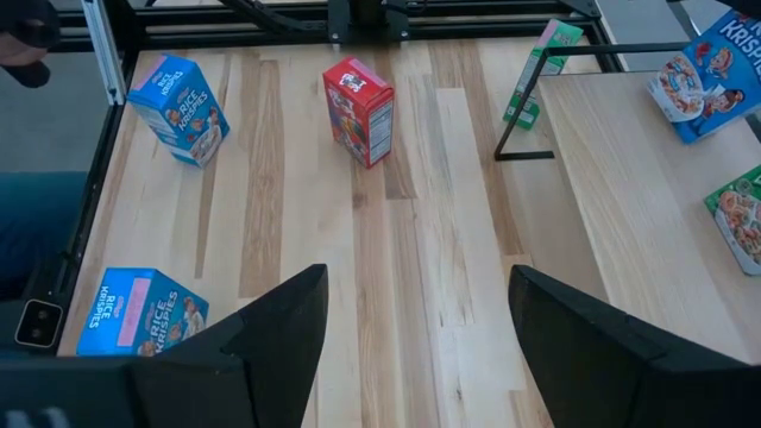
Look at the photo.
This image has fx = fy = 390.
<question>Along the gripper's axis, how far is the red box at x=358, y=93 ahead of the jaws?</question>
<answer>340 millimetres</answer>
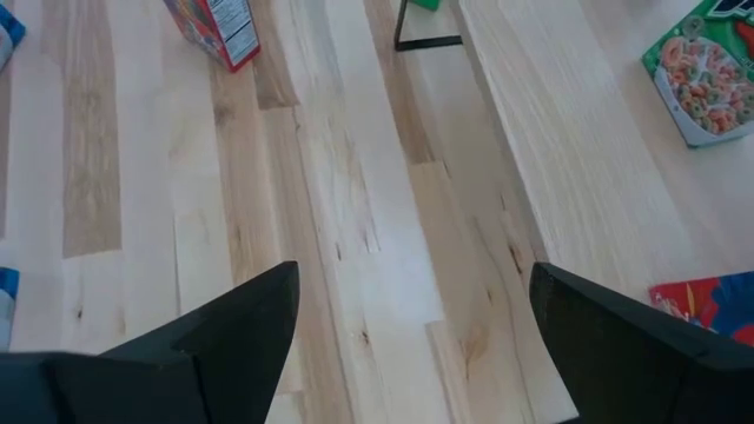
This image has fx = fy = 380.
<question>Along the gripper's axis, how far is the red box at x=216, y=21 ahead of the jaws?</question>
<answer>267 millimetres</answer>
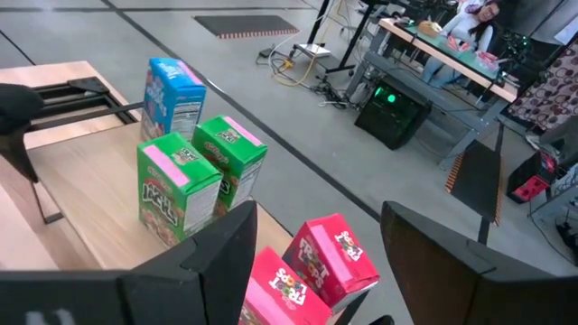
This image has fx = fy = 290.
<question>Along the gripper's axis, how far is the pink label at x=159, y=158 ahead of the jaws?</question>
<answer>152 millimetres</answer>
